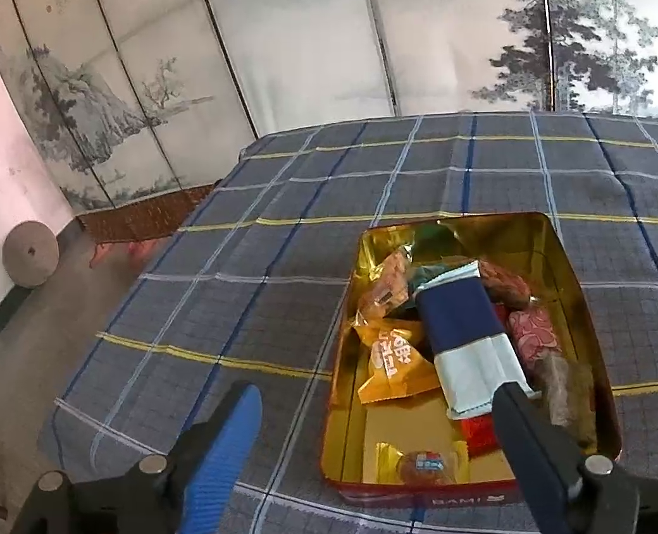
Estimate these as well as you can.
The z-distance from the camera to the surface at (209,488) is 74 millimeters.
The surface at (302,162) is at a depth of 649 millimeters.
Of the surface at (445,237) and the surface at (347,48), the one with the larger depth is the surface at (347,48).
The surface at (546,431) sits 74 millimeters from the camera.
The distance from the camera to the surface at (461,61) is 972 millimeters.
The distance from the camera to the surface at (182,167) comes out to 1547 millimeters.
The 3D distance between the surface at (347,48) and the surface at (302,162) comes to 646 millimeters.
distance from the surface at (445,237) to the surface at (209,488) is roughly 319 millimeters
